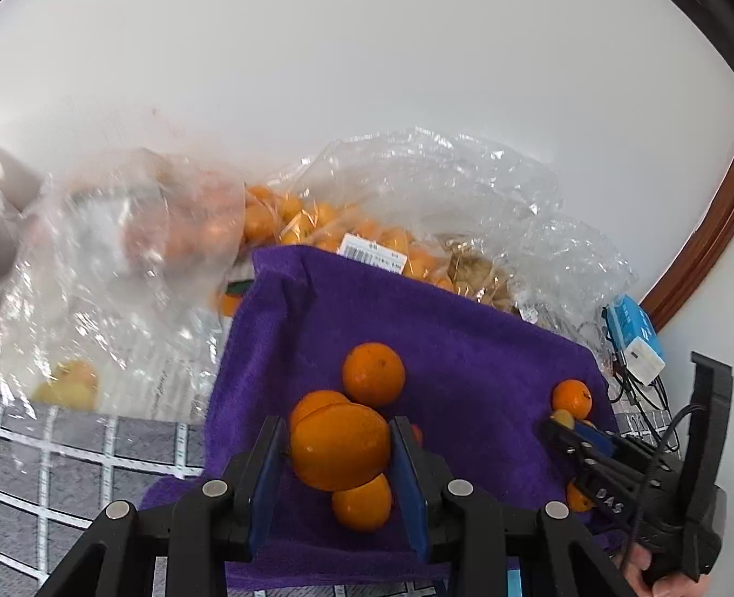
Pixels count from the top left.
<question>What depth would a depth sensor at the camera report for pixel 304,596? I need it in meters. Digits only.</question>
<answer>0.115</answer>
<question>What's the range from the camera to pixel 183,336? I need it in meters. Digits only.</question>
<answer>0.183</answer>
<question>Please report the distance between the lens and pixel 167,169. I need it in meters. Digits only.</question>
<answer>0.213</answer>
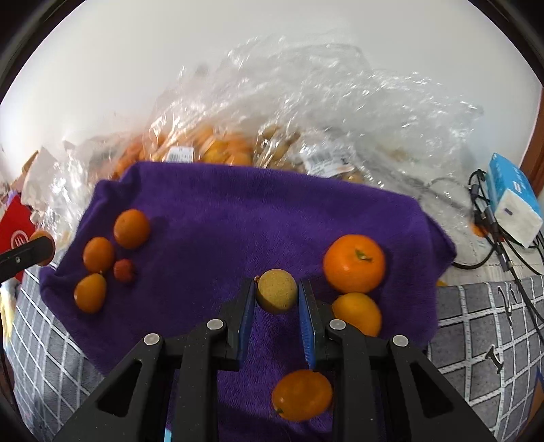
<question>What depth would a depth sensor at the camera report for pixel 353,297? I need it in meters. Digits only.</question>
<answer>0.112</answer>
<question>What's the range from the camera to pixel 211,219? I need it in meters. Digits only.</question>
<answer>0.194</answer>
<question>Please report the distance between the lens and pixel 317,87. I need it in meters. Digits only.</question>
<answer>0.202</answer>
